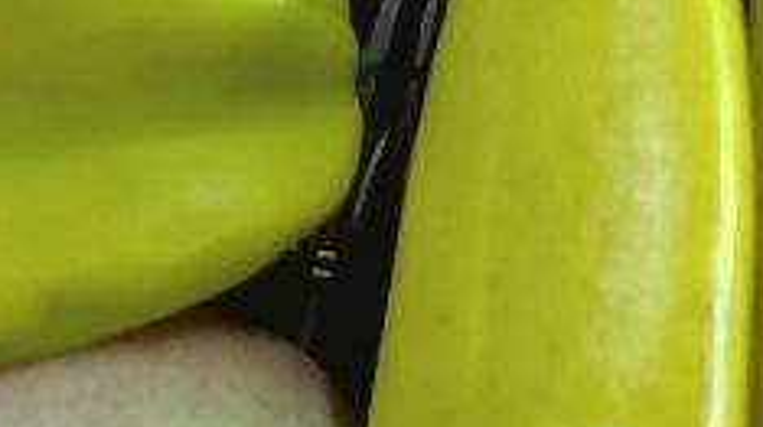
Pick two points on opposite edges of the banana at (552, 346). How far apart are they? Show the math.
True span ≈ 3.6 cm
Opposite edges: (384, 335), (745, 359)
Span in the image = sqrt((745 - 384)^2 + (359 - 335)^2) = 362 px
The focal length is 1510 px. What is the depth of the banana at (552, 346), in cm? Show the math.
Depth = focal length * true span / span in the image = 1510 * 3.6 / 362 = 15.0 cm
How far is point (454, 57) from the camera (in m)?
0.163
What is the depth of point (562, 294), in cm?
14.5
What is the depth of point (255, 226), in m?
0.177
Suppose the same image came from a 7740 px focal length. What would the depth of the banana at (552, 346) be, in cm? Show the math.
Depth = focal length * true span / span in the image = 7740 * 3.6 / 362 = 77.0 cm
